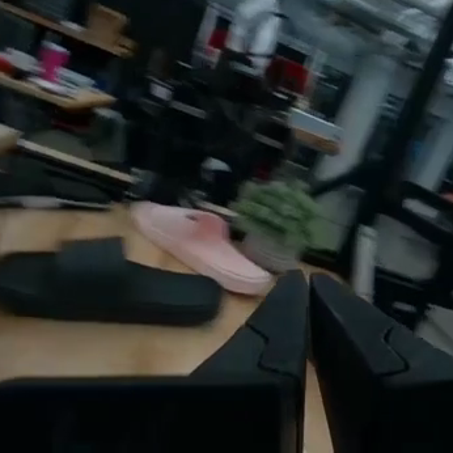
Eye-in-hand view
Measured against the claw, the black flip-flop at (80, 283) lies left.
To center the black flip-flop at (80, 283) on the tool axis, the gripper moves 7 in to the left and 5 in down.
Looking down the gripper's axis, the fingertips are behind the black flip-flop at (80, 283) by 10 in.
